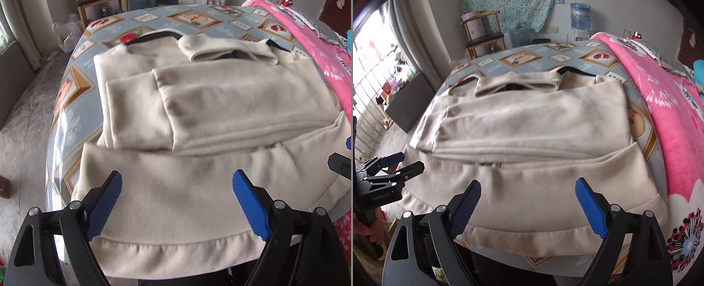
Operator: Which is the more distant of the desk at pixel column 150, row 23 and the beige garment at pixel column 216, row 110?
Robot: the desk
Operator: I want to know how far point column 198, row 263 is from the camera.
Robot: 11.3cm
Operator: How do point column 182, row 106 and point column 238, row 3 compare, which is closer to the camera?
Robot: point column 182, row 106
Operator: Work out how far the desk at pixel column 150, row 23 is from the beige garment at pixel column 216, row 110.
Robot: 32.9cm
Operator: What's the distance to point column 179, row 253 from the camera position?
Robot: 11.8cm
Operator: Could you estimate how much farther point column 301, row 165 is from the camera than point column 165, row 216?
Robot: 2.9cm
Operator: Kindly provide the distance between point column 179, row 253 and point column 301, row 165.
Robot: 18.0cm
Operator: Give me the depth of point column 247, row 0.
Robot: 53.2cm
